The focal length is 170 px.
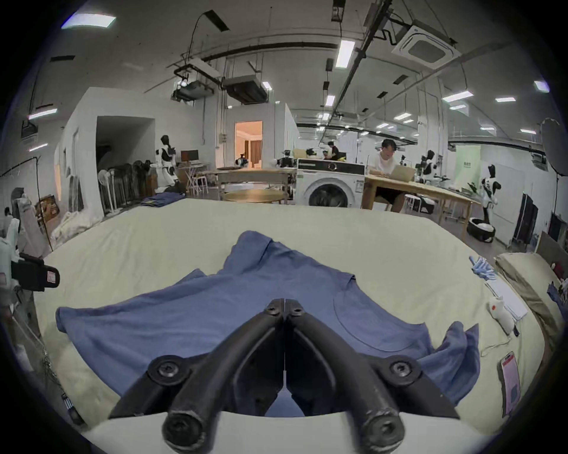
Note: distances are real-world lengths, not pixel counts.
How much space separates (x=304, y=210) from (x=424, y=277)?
25.63 inches

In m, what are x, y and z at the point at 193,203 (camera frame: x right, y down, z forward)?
(-0.579, -0.153, 0.971)

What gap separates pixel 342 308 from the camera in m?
0.277

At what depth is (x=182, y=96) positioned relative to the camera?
388.2cm

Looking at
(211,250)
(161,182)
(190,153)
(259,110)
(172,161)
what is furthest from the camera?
(259,110)

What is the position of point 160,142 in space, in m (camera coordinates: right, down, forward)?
(-3.580, -2.469, 3.620)

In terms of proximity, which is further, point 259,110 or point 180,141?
point 259,110

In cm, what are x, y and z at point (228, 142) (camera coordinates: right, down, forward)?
(-215.8, -328.5, 580.9)

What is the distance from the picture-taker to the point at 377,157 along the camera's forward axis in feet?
6.340

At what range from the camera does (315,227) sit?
654 millimetres

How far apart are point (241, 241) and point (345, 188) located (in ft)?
3.887

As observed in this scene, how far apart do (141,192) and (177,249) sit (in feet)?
15.887

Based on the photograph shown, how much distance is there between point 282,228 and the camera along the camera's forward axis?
0.636 metres

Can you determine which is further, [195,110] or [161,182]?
[195,110]

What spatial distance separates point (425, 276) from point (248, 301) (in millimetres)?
462

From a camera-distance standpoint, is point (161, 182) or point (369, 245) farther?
point (161, 182)

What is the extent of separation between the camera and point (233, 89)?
3.947 meters

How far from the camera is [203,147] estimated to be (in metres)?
5.275

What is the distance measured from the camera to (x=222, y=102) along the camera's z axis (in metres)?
4.902

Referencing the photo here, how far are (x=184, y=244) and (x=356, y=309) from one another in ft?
1.661

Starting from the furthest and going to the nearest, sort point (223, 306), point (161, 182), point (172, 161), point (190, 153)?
point (190, 153) → point (161, 182) → point (172, 161) → point (223, 306)

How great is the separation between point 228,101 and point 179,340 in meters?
7.470

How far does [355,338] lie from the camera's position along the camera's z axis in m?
0.217
